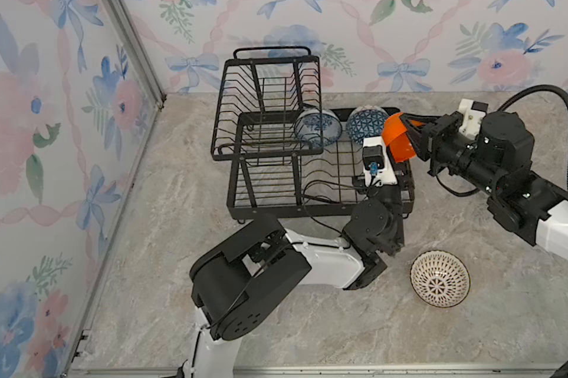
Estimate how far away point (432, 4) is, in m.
1.043
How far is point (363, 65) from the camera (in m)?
1.183
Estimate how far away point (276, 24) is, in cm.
108.5
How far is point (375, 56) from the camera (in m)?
1.165
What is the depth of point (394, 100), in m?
1.223
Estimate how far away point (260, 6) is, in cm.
104.9
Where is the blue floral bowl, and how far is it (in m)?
(317, 128), 1.114 m
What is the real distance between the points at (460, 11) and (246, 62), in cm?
52.0
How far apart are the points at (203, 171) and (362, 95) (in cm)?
46.9
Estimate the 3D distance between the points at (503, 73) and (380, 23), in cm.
38.0
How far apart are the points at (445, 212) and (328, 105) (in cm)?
43.3
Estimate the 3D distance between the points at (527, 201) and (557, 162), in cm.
57.9
